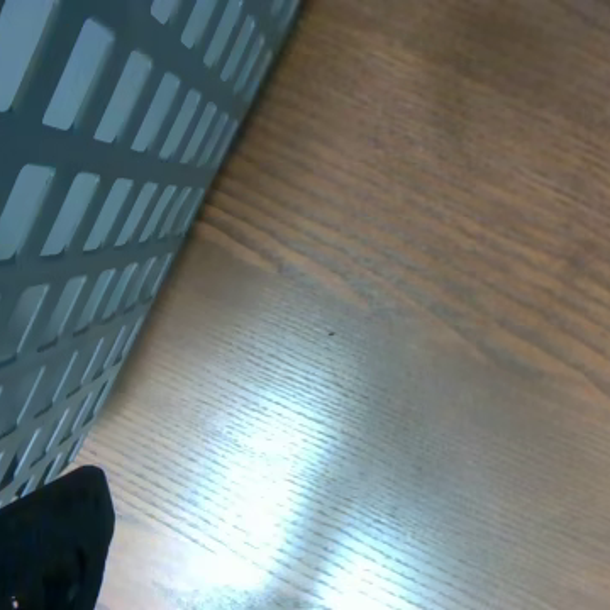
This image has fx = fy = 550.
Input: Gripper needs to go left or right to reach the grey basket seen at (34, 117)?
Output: Left
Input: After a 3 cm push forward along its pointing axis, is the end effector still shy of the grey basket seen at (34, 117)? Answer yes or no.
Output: Yes
